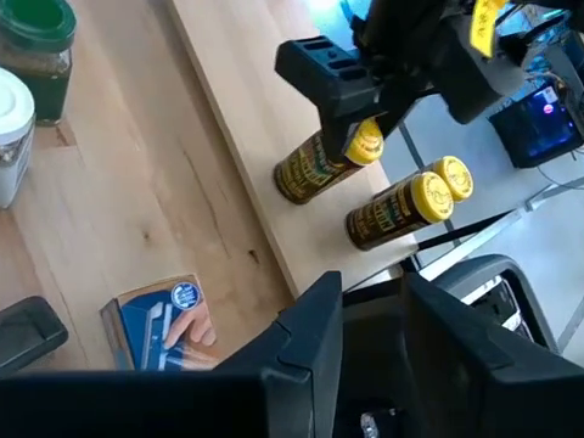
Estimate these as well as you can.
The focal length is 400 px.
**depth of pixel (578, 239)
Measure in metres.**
3.14

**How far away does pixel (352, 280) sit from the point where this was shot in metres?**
0.41

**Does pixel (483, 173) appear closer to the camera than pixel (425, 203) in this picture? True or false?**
False

